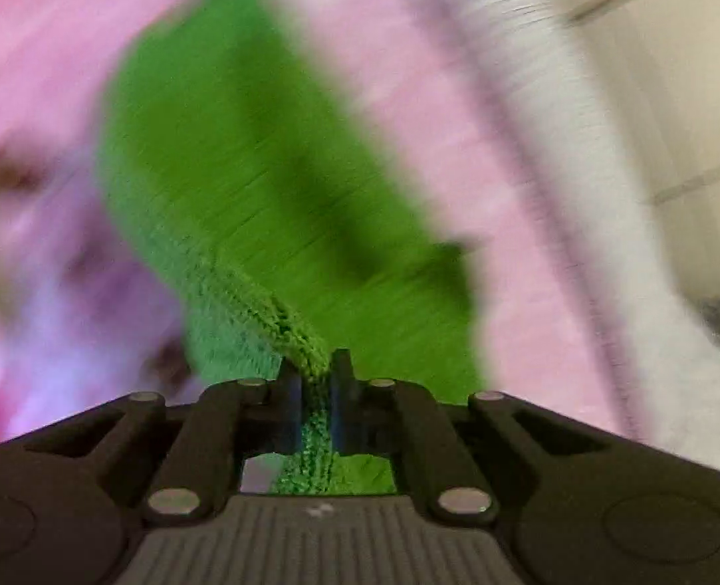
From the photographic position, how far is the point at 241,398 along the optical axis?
98 mm

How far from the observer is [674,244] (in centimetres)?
210.1

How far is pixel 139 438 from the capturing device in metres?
0.078

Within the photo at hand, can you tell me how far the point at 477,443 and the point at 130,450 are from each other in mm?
62

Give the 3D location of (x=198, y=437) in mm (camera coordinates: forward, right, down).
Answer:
(78, -26, 25)

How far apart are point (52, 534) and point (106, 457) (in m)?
0.020

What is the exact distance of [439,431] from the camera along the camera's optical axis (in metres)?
0.084

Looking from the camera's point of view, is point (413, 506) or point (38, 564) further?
point (413, 506)

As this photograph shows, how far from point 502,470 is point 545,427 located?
14mm

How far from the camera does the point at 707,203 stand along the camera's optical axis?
191.3 centimetres

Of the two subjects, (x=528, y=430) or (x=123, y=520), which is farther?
(x=528, y=430)

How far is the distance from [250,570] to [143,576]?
1.3 centimetres

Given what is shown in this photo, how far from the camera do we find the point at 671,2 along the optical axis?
5.003 feet

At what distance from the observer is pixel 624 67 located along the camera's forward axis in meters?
1.806

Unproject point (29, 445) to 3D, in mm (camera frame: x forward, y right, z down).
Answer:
(68, -55, 28)

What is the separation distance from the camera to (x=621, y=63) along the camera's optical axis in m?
1.804

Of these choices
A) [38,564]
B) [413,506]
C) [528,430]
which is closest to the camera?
[38,564]

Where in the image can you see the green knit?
(263, 174)
